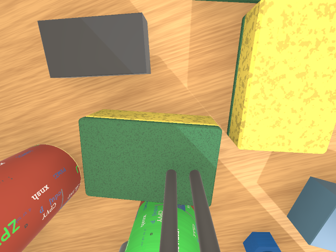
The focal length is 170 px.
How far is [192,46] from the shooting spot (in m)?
0.138

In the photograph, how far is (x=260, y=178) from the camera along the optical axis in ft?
0.546

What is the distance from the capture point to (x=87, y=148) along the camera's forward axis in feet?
0.416

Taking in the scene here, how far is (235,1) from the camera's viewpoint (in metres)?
0.125

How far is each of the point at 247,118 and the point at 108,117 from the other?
0.337 ft

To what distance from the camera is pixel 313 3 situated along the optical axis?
97mm

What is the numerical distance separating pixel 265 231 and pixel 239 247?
36 millimetres

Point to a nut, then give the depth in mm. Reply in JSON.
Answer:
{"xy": [261, 242], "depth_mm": 172}

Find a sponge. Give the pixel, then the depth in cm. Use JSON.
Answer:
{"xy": [147, 153], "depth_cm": 12.5}

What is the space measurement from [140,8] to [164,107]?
0.267 feet

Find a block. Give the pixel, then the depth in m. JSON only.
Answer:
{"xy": [96, 45], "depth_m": 0.123}

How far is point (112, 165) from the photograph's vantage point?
0.425ft

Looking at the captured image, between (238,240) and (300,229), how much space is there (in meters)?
0.064

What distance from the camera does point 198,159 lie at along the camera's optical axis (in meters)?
0.123

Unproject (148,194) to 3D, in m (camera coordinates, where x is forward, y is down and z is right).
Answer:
(0.135, 0.056, -0.016)

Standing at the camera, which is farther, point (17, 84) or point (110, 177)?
point (17, 84)

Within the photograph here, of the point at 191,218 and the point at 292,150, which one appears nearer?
the point at 292,150

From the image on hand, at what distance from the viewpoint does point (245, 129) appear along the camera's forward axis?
0.394ft

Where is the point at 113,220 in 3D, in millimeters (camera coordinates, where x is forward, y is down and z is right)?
(194, 111, -64)
